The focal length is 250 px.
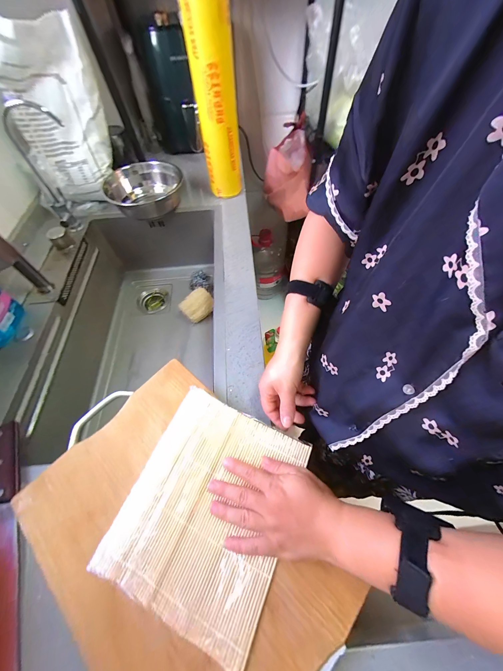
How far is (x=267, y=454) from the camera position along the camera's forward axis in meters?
0.348

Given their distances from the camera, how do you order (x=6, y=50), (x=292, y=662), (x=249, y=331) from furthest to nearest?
(x=6, y=50) > (x=249, y=331) > (x=292, y=662)

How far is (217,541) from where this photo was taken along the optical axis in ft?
0.976

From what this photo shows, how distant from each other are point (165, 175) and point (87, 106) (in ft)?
0.801

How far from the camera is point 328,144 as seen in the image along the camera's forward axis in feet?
2.577

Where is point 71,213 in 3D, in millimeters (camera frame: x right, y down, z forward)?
(-495, -336, 674)

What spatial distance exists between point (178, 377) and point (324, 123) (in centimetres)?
83.8

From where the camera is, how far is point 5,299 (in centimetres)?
49.6

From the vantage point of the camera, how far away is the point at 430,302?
0.198 metres

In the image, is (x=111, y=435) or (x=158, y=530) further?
(x=111, y=435)

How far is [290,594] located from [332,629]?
51 mm

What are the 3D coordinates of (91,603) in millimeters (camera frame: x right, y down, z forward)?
(-179, 299, 274)

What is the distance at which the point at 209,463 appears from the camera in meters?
0.342

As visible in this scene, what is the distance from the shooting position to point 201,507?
12.44 inches

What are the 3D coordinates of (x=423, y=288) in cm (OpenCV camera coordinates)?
(14.0, -3.8, 20.0)

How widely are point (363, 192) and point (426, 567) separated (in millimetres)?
336

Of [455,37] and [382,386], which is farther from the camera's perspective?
[382,386]

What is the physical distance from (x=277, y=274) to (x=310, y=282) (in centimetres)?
117.0

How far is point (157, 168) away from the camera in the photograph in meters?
0.741

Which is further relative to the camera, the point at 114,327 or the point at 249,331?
the point at 114,327

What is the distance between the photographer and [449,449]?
239 mm

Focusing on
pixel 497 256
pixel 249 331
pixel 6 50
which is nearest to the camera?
pixel 497 256
